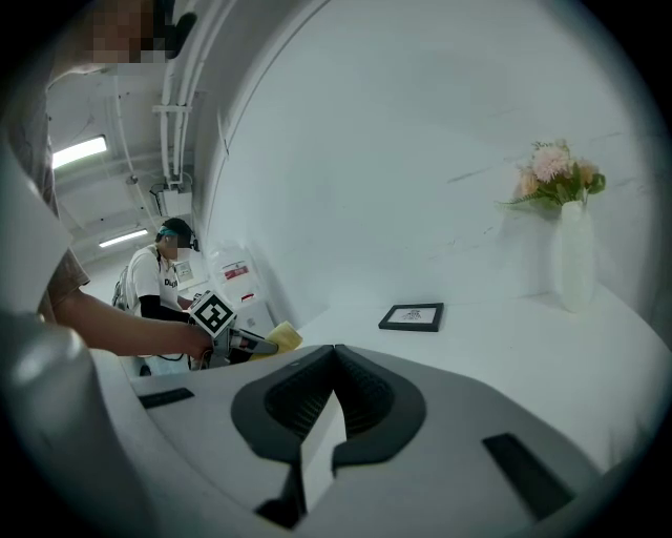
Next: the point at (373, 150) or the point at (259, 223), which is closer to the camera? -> point at (373, 150)
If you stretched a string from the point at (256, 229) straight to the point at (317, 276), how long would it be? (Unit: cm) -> 63.3
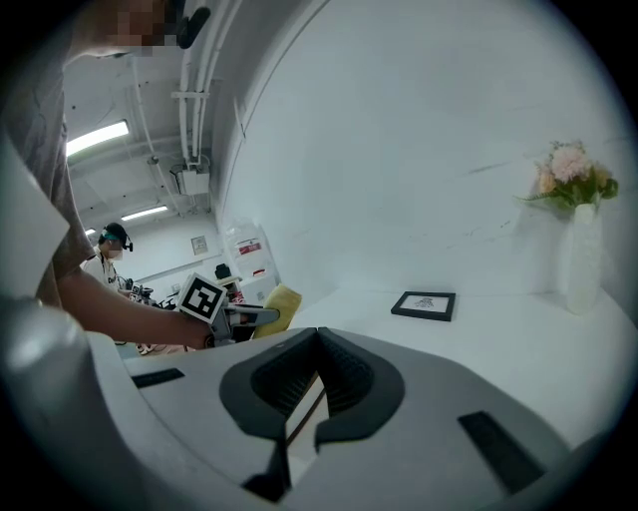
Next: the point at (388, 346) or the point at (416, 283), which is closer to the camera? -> point at (388, 346)
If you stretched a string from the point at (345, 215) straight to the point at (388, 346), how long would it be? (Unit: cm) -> 53.5
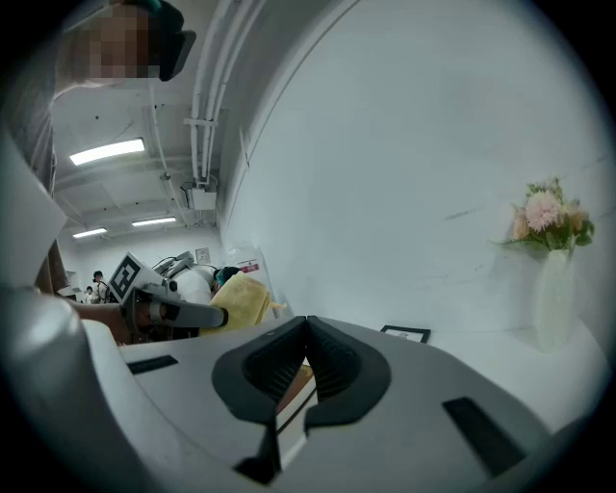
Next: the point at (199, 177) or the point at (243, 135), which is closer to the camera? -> point at (243, 135)
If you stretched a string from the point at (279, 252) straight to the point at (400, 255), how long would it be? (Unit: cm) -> 80.7
